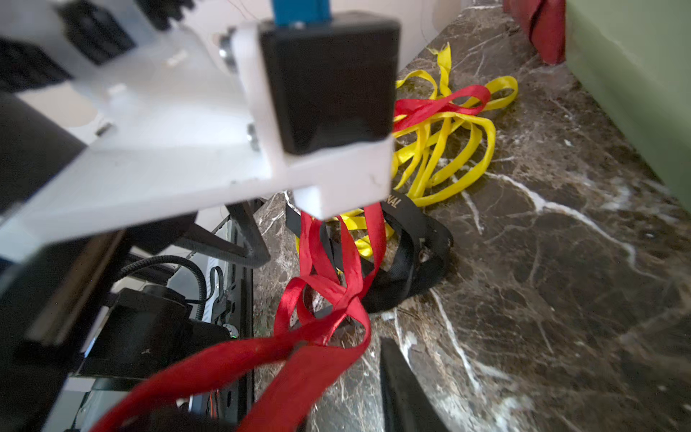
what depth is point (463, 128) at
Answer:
27.2 centimetres
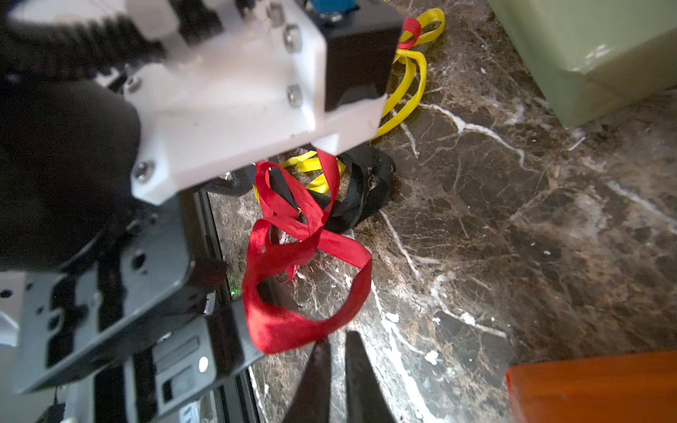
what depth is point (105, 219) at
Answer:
6.6 centimetres
